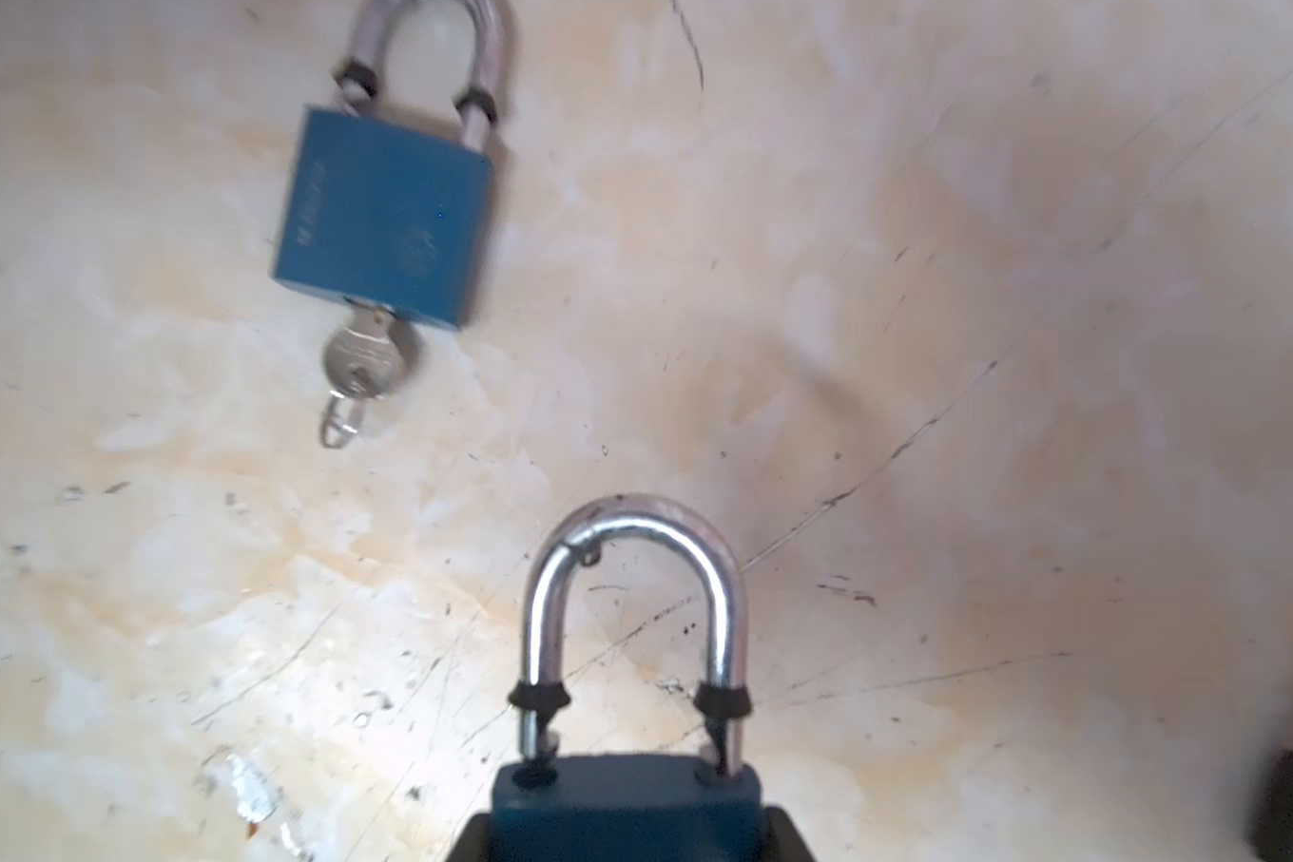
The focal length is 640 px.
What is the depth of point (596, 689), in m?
0.165
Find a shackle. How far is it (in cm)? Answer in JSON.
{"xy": [648, 518], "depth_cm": 8.8}
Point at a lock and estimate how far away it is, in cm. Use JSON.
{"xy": [624, 847], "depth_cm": 8.1}
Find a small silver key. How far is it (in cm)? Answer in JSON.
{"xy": [364, 364], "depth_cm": 15.5}
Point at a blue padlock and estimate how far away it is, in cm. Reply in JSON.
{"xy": [389, 189], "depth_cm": 14.7}
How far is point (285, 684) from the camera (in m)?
0.163
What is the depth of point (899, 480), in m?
0.167
